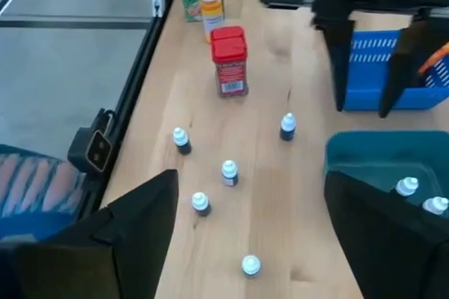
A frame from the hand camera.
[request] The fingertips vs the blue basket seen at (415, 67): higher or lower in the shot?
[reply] lower
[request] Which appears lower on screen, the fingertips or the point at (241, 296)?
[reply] the point at (241, 296)
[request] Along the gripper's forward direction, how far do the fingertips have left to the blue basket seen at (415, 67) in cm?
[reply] 12.5 centimeters
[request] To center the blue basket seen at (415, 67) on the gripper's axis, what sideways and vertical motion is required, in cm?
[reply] right: 12.9 centimeters, up: 2.5 centimeters
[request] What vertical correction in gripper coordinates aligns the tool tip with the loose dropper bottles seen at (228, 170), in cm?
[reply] down: 10.6 centimeters
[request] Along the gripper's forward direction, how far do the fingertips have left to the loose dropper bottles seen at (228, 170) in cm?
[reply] 21.2 centimeters
